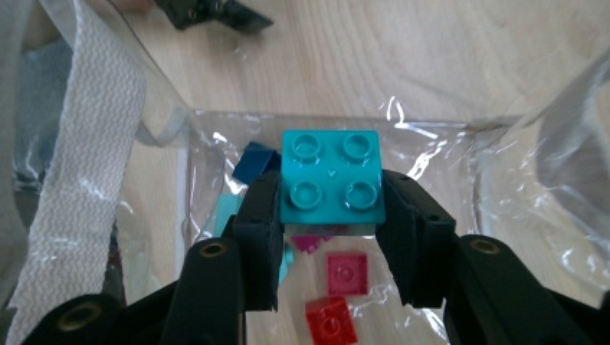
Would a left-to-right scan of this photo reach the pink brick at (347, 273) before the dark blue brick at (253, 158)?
no

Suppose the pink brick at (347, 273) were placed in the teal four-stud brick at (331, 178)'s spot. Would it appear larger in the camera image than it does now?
yes

